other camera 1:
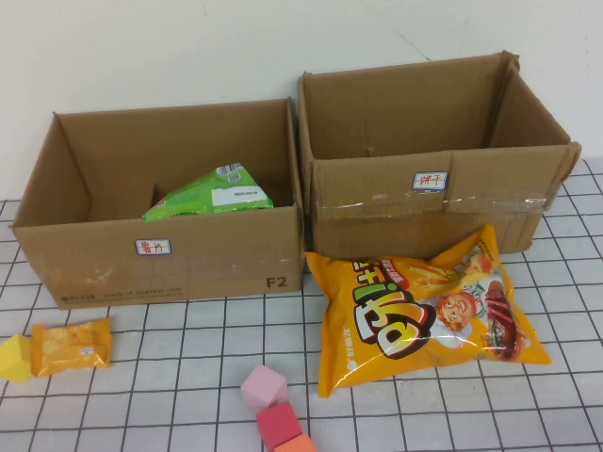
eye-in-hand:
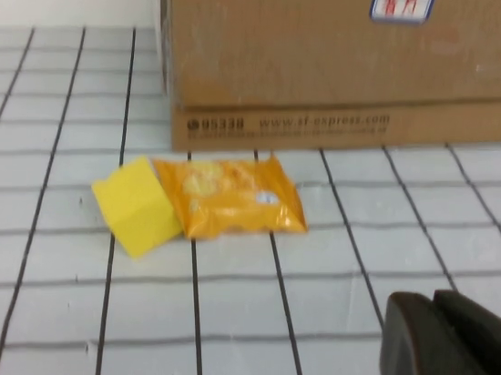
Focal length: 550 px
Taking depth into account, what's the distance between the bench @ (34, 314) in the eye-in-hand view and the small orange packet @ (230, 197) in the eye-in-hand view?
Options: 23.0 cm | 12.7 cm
12.7 cm
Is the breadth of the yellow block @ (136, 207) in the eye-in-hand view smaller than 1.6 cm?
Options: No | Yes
No
